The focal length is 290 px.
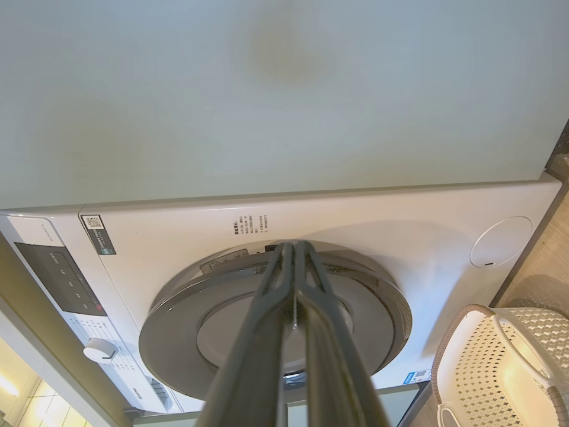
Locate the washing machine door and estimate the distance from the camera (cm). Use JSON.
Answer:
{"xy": [180, 321], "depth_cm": 43.4}

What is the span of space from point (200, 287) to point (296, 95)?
0.855 ft

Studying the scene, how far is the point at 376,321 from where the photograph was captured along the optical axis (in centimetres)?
49.0

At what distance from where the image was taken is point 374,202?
1.268ft

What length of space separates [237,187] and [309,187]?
0.088 meters

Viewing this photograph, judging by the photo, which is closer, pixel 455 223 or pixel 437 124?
pixel 437 124

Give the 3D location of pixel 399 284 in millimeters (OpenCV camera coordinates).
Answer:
(200, 124, 493)

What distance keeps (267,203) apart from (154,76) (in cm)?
18.2

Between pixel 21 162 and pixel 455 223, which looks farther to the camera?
pixel 455 223

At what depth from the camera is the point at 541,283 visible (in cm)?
48.2

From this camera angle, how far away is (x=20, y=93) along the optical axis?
262mm

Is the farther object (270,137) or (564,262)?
(564,262)

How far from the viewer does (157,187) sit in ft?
1.116

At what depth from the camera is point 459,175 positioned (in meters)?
0.379

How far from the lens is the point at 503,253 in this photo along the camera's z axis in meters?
0.482

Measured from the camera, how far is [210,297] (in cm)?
41.9

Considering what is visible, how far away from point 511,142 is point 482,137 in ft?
0.155

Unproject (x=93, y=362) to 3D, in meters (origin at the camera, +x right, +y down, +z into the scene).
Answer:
(-0.365, 0.284, 0.548)
